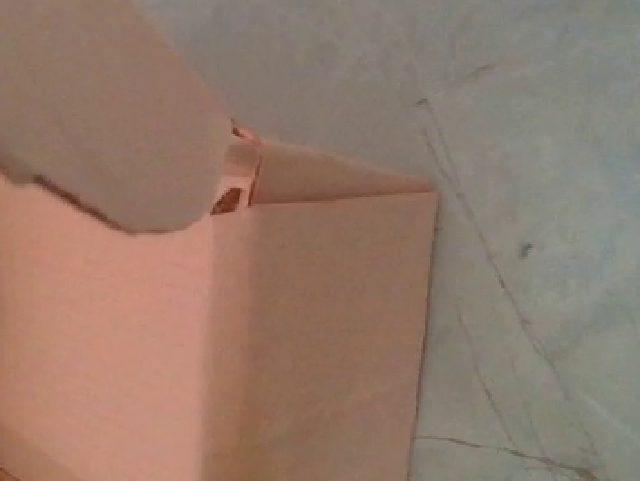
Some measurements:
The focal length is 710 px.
- Tell me the distance from the viewpoint to point (299, 203). I need it in inches.
- 3.5 inches
- What distance is point (418, 100) from the camera at? I need it in inches.
- 4.4 inches
- Nearer to camera: point (311, 145), or point (624, 339)?
- Point (624, 339)
- What's the camera's distance to point (375, 373)? I need it in inches.
- 4.2 inches
- Find the distance between point (604, 91) and the camera. I need it in inches.
- 3.8 inches
- What's the depth of point (561, 190) in this frame? I need it in inches.
- 4.0 inches
- Tell me the distance between point (299, 203) and point (561, 190). I need it in inches.
- 1.5 inches
